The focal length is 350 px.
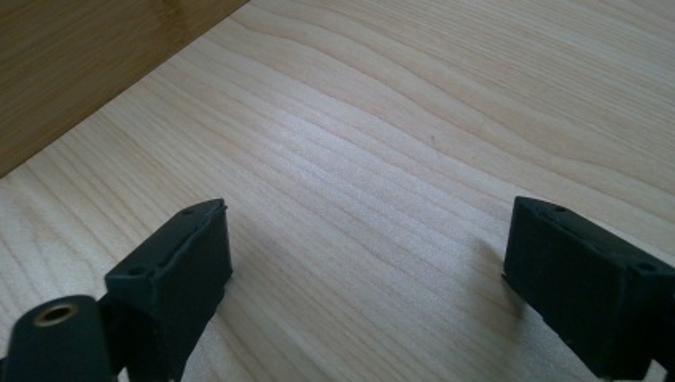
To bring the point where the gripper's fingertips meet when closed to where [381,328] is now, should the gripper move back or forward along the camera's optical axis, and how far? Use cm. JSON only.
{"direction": "back", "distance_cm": 2.0}

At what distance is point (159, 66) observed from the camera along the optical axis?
5.53 inches

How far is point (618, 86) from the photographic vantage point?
135mm

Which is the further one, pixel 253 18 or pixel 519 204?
pixel 253 18

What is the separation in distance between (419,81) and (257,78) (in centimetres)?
6.4

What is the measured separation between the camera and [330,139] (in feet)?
0.402

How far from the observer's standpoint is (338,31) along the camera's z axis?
0.495 ft

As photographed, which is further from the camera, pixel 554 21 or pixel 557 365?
pixel 554 21

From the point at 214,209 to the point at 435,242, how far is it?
0.064m

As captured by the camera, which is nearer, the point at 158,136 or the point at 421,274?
the point at 421,274

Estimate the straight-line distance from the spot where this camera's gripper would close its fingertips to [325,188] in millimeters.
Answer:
14

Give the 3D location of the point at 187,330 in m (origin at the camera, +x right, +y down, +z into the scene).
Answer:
(-0.029, 0.027, 0.066)

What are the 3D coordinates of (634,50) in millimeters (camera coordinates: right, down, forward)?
(125, -59, 145)

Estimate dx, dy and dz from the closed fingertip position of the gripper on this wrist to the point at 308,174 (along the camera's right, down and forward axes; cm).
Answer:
(-1.8, -1.2, 0.3)

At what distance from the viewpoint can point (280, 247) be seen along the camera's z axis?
10.3 cm

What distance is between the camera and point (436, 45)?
146mm

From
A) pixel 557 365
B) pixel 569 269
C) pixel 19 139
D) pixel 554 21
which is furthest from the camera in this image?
pixel 554 21

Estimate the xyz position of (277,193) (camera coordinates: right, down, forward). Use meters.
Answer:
(-0.019, 0.001, 0.112)

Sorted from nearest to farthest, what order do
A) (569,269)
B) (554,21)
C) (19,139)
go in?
(569,269), (19,139), (554,21)

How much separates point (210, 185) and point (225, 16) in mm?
87

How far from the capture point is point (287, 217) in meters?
0.108

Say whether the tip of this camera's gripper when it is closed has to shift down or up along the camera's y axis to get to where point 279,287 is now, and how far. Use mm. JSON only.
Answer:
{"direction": "down", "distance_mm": 21}

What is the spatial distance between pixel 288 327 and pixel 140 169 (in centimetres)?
7.3

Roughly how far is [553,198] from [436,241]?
42mm

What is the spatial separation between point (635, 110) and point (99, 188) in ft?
0.633

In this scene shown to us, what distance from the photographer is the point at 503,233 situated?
0.105 meters

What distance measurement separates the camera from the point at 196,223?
0.073 metres
